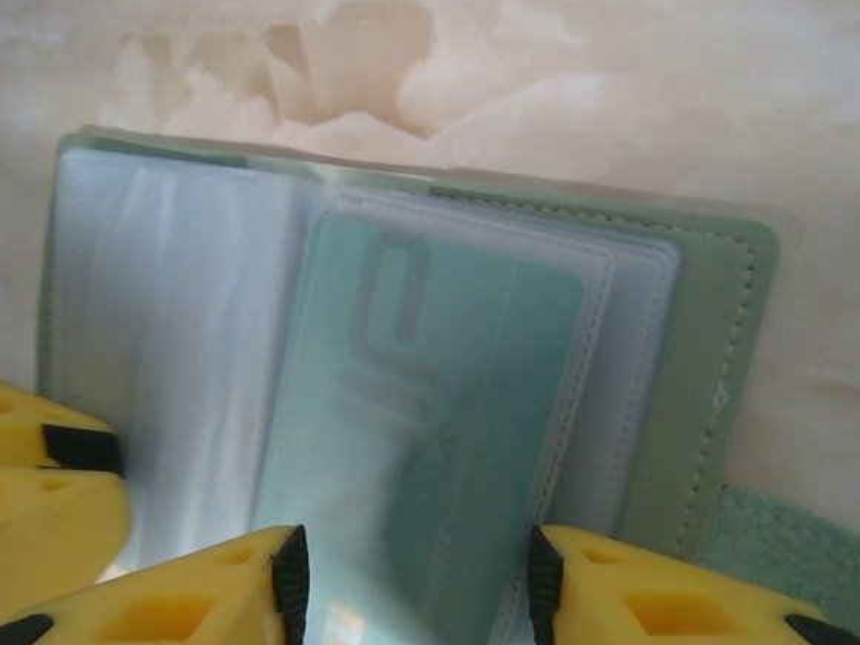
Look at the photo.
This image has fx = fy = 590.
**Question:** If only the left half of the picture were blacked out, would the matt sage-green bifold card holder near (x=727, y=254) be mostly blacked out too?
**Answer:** no

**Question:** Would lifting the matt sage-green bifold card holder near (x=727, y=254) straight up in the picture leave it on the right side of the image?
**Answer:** yes

